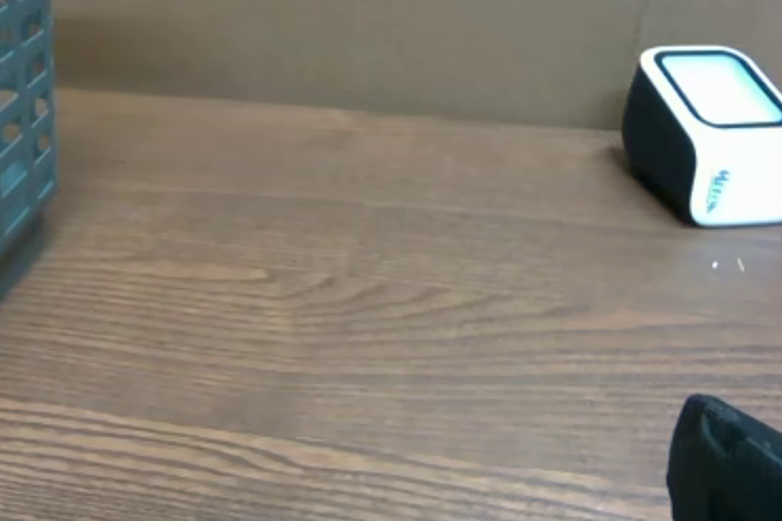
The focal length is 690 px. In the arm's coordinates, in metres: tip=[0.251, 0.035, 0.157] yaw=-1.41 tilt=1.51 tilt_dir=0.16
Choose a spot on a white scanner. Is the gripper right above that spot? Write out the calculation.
White scanner: pixel (722, 135)
Where the gripper would land: below the picture
Gap right in the picture ≈ 0.278 m
Gap up in the picture ≈ 0.337 m
Picture right, in the arm's axes = (cos(yaw), sin(yaw)) = (cos(-1.41), sin(-1.41)) = (0.160, -0.987)
Picture up, in the arm's axes = (-sin(yaw), cos(yaw)) = (0.987, 0.160)
Move = gap right × picture right + gap up × picture up = 0.278 × (0.160, -0.987) + 0.337 × (0.987, 0.160) = (0.377, -0.220) m
New position = tip + move = (0.251, 0.035) + (0.377, -0.220) = (0.628, -0.185) m
Distance to move = √(0.377² + (-0.220)²) = 0.436 m
Lined up (within 0.02 m)? 0.436 ≥ 0.02, so no
